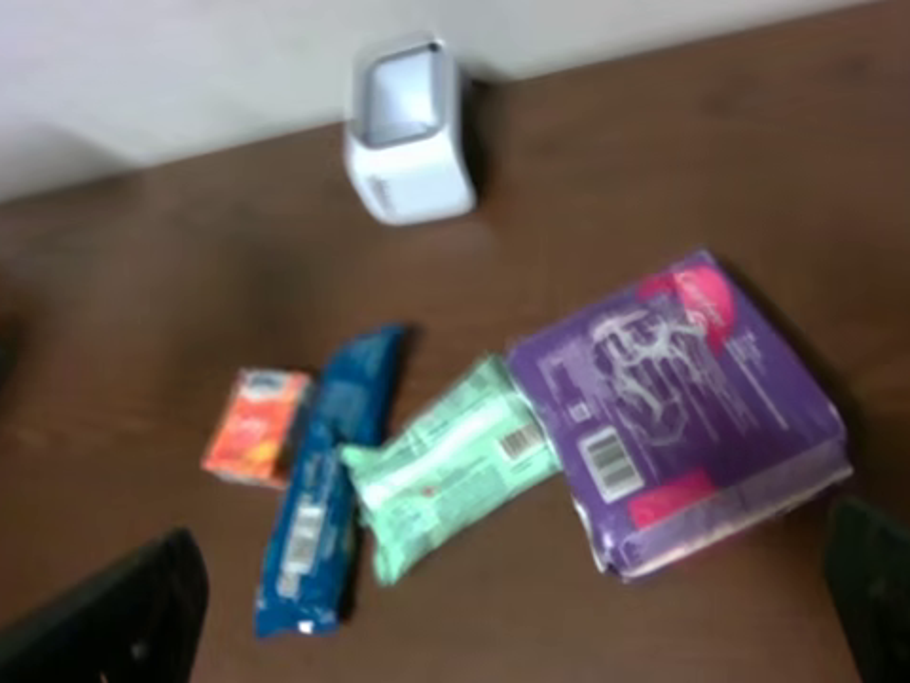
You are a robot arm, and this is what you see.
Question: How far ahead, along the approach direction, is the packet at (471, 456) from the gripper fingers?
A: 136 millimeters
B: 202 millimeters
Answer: B

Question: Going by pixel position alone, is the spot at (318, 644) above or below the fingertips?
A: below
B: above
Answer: A

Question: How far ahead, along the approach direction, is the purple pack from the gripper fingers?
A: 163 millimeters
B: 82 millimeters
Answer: A

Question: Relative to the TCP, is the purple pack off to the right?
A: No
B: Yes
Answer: B

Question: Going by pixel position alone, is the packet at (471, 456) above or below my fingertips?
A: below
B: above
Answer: B

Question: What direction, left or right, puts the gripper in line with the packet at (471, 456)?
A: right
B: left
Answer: B

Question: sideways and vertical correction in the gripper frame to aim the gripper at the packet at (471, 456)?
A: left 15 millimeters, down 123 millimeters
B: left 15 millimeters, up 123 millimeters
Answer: A

